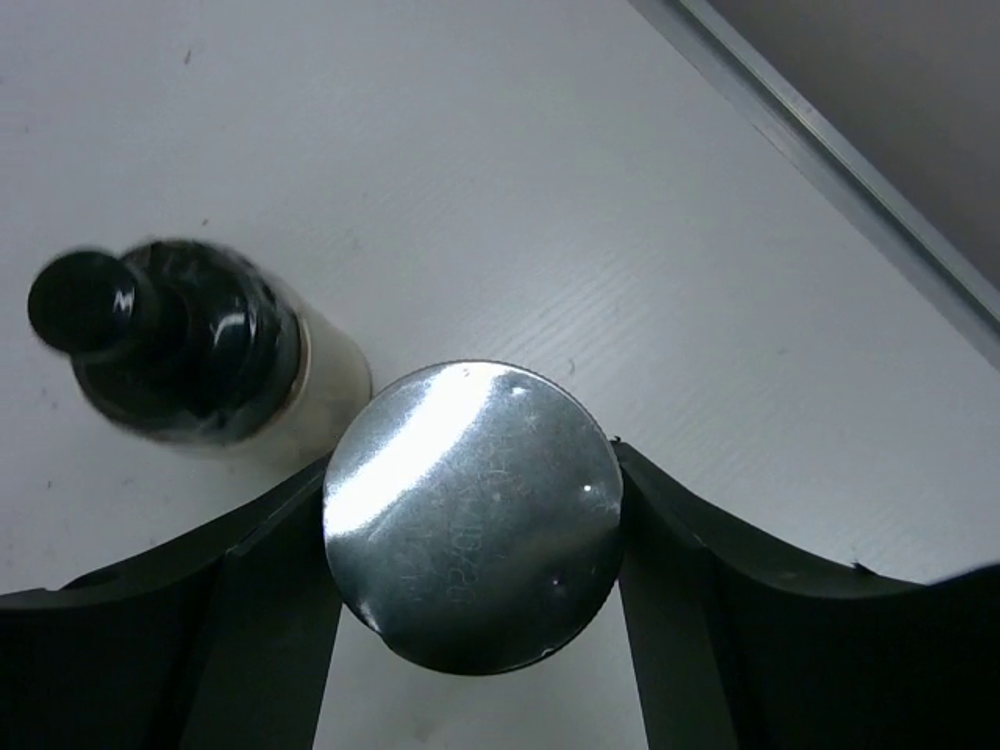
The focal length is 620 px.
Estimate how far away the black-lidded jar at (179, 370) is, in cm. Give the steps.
True size ~ 5.5 cm
Opposite edges: (136, 431), (254, 265)
Apparent size = sqrt((254 - 136)**2 + (431 - 265)**2) = 204 px
Distance from the camera = focal length * true size / apparent size = 620 * 5.5 / 204 = 16.7 cm
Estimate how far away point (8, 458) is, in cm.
27.2
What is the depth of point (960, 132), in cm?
26.6
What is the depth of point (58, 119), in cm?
30.2
